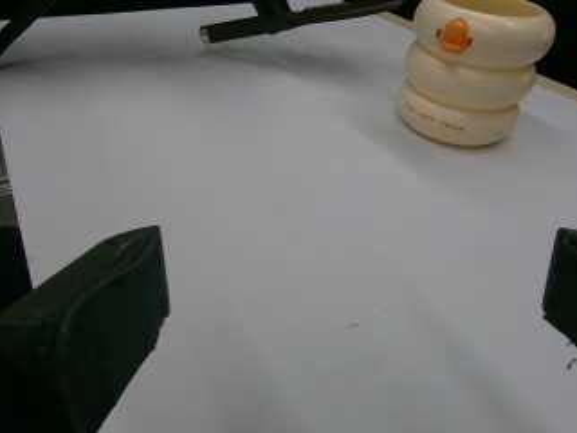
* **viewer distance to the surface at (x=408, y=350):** 6.9 inches
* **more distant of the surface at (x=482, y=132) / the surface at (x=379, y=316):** the surface at (x=482, y=132)
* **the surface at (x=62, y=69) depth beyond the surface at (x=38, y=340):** 13.2 inches
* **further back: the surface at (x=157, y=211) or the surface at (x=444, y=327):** the surface at (x=157, y=211)
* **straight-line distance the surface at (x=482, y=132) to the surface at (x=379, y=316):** 7.4 inches
